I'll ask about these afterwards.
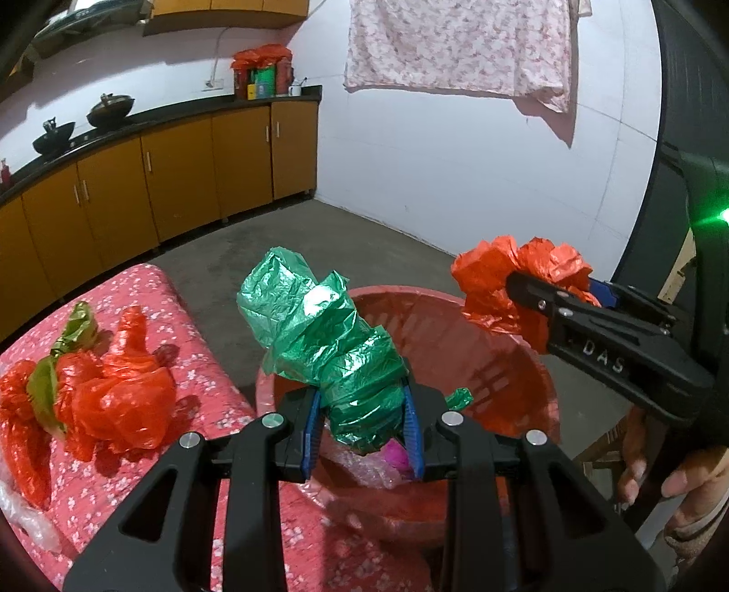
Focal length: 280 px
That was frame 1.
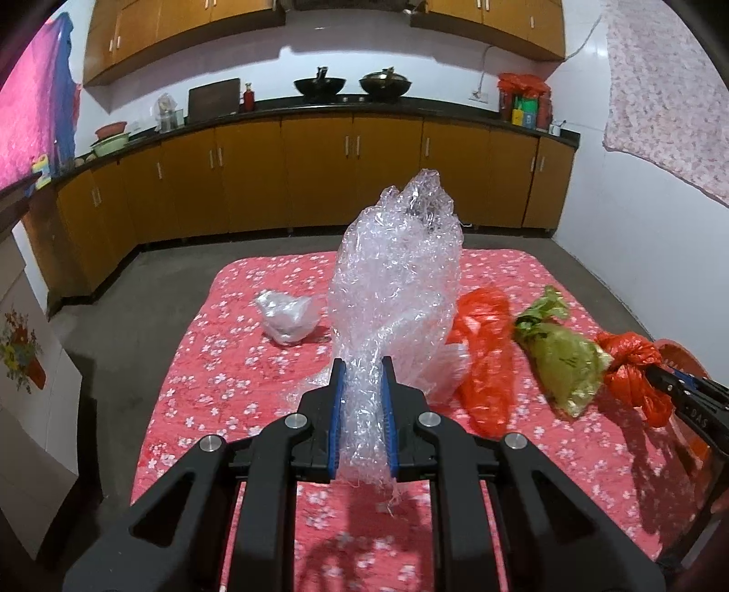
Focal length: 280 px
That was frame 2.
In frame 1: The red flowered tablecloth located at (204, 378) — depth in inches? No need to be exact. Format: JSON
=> {"answer_in": 9}
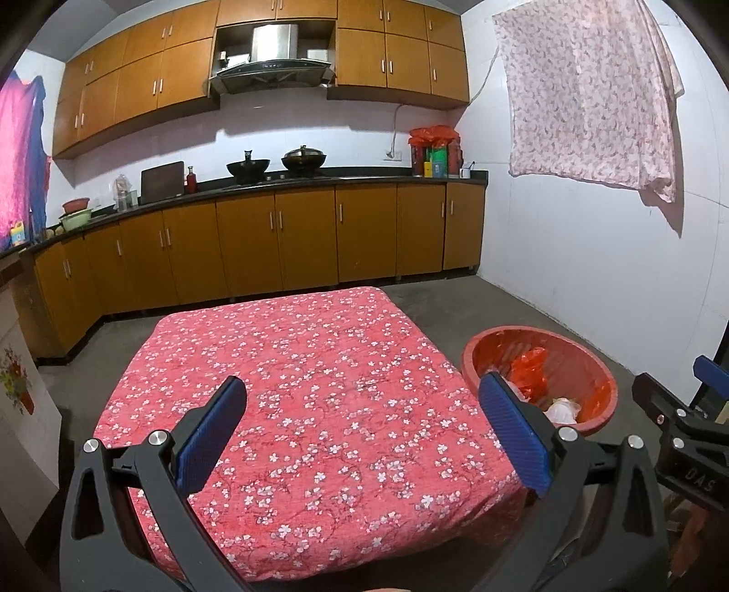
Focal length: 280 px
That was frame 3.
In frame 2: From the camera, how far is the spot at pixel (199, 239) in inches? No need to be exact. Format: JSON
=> {"answer_in": 63}
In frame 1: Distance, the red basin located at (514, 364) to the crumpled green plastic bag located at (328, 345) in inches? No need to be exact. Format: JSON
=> {"answer_in": 10}
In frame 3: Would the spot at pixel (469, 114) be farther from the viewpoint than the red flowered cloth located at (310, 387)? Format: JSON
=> {"answer": true}
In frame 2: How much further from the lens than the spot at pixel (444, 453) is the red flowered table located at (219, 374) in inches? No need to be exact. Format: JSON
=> {"answer_in": 7}
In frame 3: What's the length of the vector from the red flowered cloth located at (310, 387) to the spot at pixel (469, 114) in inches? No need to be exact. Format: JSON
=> {"answer_in": 96}
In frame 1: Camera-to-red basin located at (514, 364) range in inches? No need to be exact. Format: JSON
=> {"answer_in": 11}
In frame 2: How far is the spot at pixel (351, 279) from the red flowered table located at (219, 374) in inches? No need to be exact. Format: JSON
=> {"answer_in": 8}
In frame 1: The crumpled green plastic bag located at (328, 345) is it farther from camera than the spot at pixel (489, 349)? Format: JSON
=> {"answer": false}
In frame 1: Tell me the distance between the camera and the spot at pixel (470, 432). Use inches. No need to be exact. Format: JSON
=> {"answer_in": 3}
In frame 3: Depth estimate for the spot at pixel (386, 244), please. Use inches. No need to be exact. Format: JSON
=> {"answer_in": 75}
